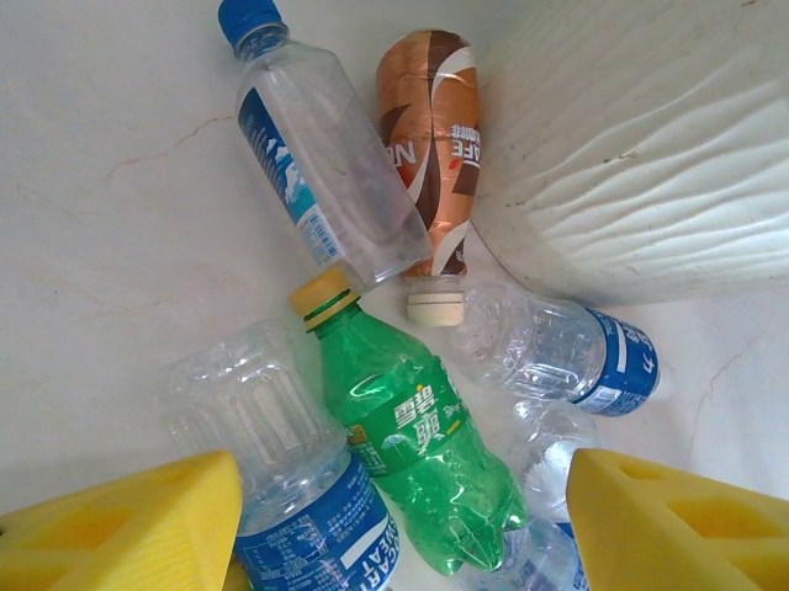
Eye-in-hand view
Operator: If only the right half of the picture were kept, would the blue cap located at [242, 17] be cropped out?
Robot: yes
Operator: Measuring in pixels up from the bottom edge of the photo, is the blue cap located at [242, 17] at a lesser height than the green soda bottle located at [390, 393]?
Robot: no
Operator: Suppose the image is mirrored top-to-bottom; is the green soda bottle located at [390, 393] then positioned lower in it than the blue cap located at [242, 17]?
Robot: no
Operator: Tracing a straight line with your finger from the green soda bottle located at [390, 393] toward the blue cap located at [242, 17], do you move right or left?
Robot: left
